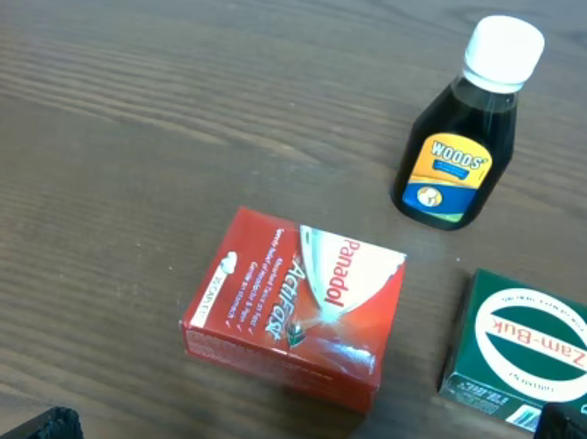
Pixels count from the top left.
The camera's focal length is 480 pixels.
Query: Imagine someone sliding the smooth white cap at <507, 41> over to the red box at <289, 315>. Right or left, in the image?
Result: left
Query: Going by the photo, to move the green Zam-Buk box at <526, 362> to where the red box at <289, 315> is, would you go right or left?
Result: left
Query: For a robot that picked up the bottle at <458, 151>, which way would it carry it to reach the red box at <289, 315>, left or right in the frame?
Result: left
Query: For moving the smooth white cap at <507, 41> to the bottle at <458, 151>, state the direction in the image: up or down.
Result: down
Query: Which vertical direction in the frame gets the red box at <289, 315> over to the smooth white cap at <507, 41>?
Result: up
Query: The red box at <289, 315> narrower than 0.1 m? Yes or no?
Result: yes
